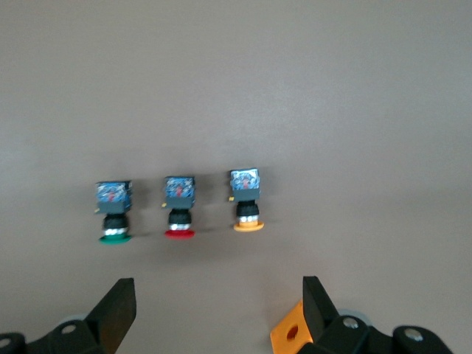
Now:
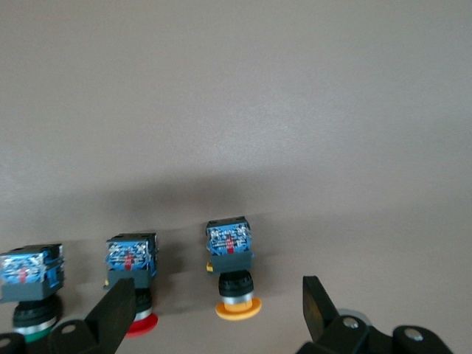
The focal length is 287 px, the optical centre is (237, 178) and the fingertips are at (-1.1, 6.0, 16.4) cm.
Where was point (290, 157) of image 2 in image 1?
[289, 129]
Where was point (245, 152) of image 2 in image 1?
[258, 124]
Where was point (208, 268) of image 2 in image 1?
[230, 198]
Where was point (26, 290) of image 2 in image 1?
[113, 206]
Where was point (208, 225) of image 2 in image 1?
[231, 170]
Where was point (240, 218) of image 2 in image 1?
[252, 168]
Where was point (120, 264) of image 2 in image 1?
[173, 193]
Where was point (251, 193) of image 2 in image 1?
[260, 152]
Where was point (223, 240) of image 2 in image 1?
[241, 180]
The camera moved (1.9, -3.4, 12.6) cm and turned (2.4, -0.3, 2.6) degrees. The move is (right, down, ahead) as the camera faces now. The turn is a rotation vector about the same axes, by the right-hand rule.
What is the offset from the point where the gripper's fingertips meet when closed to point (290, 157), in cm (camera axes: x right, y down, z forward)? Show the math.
Match in image 1: (289, 129)
Lens distortion: small
Corrected for the turn = (289, 129) rotated by (-2.4, 0.3, -2.6) degrees = (288, 139)
Disparity in y = 139 - 157 = -18 px
Pixels from centre = 139 - 178 = -39 px
Depth = (focal length * move down - pixels from centre * move ahead) / disparity = (287 * (-3.4) - (-39) * 12.6) / (-18) = (-975.8 - (-491.4)) / (-18) = -484.4 / (-18) = 26.9 cm
Right of the camera = (x - centre x) * depth / focal length = (290 - 237) * 26.9 / 287 = 5.0 cm
Down from the camera = (y - centre y) * depth / focal length = (157 - 178) * 26.9 / 287 = -2.0 cm
From the fingertips = (right, down, depth) - fingertips = (5.0, -2.0, 26.9) - (-1.1, 6.0, 16.4) = (6.1, -8.0, 10.5) cm
Between the fingers? no
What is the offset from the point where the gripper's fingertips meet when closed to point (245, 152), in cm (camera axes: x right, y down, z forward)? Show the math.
Match in image 1: (258, 124)
Lens distortion: small
Corrected for the turn = (258, 124) rotated by (-2.4, 0.3, -2.6) degrees = (257, 135)
Disparity in y = 135 - 152 = -17 px
Pixels from centre = 135 - 178 = -43 px
Depth = (focal length * move down - pixels from centre * move ahead) / disparity = (287 * (-3.4) - (-43) * 12.6) / (-17) = (-975.8 - (-541.8)) / (-17) = -434 / (-17) = 25.5 cm
Right of the camera = (x - centre x) * depth / focal length = (245 - 237) * 25.5 / 287 = 0.7 cm
Down from the camera = (y - centre y) * depth / focal length = (152 - 178) * 25.5 / 287 = -2.3 cm
From the fingertips = (right, down, depth) - fingertips = (0.7, -2.3, 25.5) - (-1.1, 6.0, 16.4) = (1.8, -8.3, 9.1) cm
Between the fingers? no
